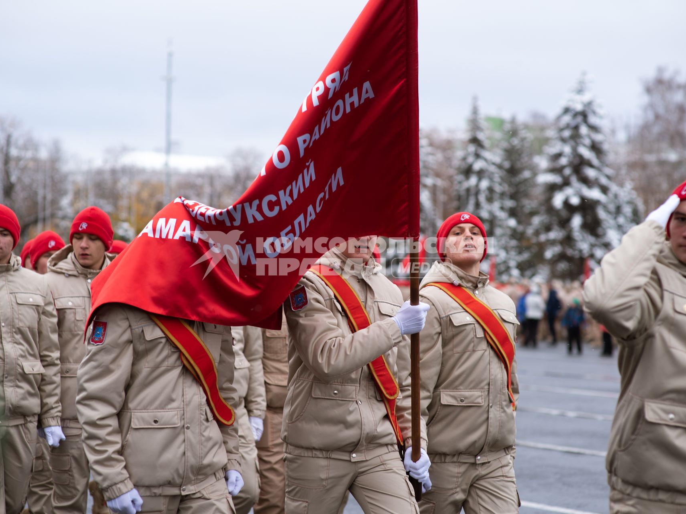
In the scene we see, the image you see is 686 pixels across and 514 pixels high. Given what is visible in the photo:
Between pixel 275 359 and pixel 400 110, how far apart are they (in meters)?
3.53

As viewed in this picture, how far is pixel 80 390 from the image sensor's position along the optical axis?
4.01m

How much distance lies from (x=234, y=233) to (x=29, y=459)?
288cm

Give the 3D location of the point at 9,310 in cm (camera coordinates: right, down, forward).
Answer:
(-253, 41, 586)

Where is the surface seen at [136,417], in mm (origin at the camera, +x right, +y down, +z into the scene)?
(-1072, 837, 4022)

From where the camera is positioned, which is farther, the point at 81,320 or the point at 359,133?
the point at 81,320

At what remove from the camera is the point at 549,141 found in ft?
210

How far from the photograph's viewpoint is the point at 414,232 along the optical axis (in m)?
4.40

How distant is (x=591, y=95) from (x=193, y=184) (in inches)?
1821

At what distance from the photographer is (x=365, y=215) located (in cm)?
447

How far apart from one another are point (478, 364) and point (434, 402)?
0.38 meters

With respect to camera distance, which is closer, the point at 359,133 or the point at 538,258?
the point at 359,133

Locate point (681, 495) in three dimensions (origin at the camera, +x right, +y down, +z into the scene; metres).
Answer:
(1.54, 1.08, 3.52)

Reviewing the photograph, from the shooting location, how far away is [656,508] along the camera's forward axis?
11.7ft

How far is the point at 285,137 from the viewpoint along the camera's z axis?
168 inches

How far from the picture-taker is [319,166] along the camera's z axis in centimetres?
432

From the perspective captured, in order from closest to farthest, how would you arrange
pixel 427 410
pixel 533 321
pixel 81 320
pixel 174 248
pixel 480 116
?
1. pixel 174 248
2. pixel 427 410
3. pixel 81 320
4. pixel 533 321
5. pixel 480 116

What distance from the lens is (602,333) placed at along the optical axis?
2451cm

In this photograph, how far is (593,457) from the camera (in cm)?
955

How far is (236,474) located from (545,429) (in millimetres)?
7956

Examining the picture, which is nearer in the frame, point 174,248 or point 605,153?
point 174,248

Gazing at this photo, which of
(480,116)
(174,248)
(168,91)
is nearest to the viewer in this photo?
(174,248)

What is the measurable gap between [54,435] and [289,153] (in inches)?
131
